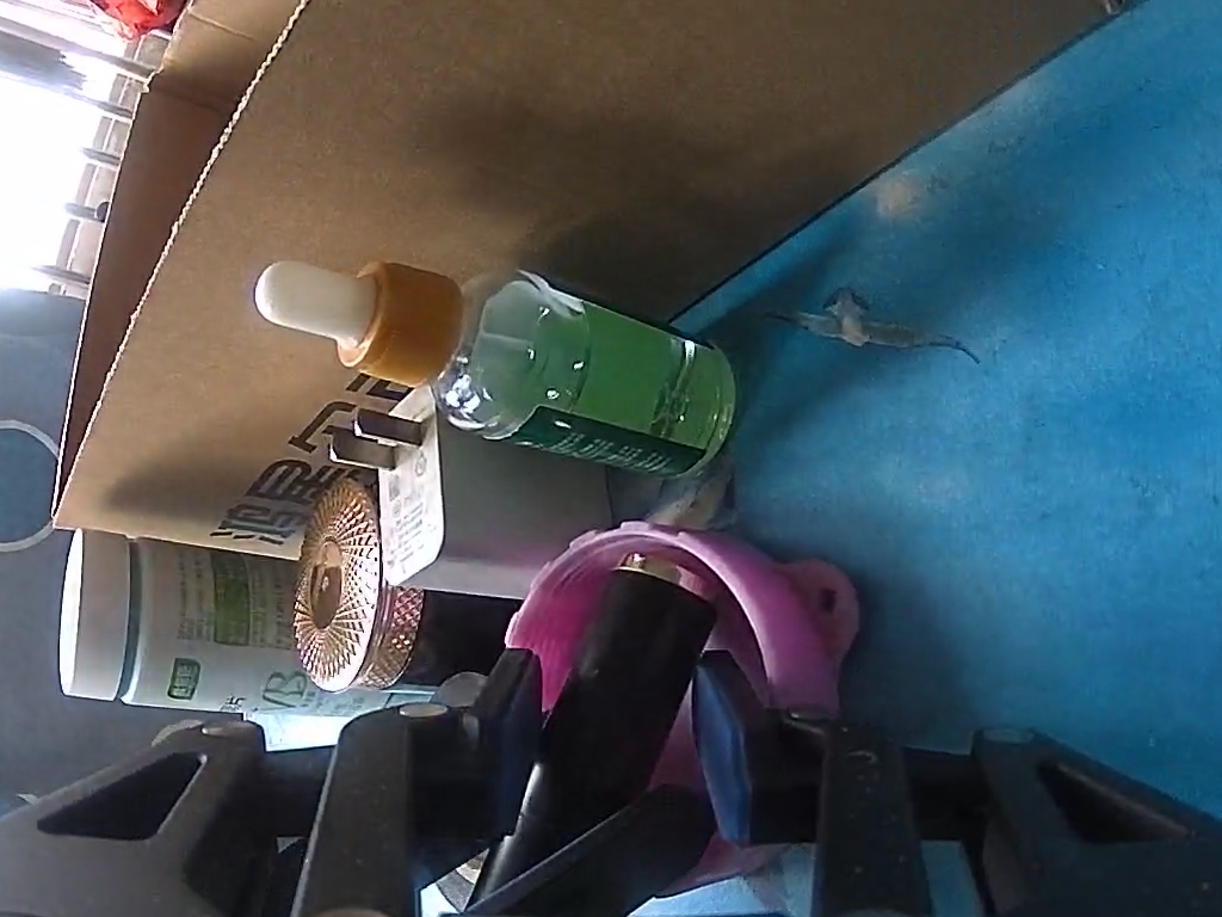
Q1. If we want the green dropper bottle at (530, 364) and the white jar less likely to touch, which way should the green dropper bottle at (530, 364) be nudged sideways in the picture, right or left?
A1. right

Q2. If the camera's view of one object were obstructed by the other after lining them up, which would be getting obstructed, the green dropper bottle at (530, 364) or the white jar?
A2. the white jar

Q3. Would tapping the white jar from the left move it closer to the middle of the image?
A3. yes

